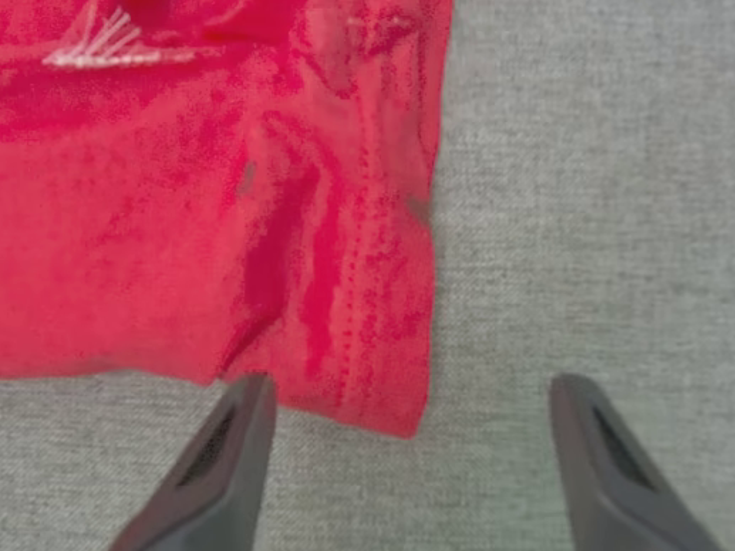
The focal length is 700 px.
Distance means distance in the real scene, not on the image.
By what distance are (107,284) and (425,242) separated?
64mm

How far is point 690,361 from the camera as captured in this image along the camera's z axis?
0.465ft

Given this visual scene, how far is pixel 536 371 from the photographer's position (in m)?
0.143

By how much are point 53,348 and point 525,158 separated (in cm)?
10.5

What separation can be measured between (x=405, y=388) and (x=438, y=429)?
0.48 inches

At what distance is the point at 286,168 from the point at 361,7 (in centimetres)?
3.7

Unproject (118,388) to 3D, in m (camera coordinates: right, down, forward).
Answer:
(-0.052, 0.024, 0.147)

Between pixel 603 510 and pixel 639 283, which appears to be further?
pixel 639 283

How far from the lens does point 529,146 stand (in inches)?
5.94

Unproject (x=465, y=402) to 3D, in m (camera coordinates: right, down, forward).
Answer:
(0.020, 0.026, 0.143)

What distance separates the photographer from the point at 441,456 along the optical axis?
14.2 centimetres

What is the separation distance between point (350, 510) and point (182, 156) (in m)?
0.081

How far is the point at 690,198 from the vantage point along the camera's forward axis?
0.148 metres

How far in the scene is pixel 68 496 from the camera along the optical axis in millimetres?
146

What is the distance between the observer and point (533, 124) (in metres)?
0.152

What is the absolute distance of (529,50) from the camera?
0.508 ft

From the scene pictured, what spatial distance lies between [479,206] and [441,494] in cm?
6.1

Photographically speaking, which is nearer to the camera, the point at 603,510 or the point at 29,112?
the point at 603,510

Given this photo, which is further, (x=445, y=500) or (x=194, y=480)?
(x=445, y=500)

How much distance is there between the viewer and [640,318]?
0.472 ft

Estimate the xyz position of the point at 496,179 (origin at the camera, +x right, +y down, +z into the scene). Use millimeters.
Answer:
(28, -20, 150)
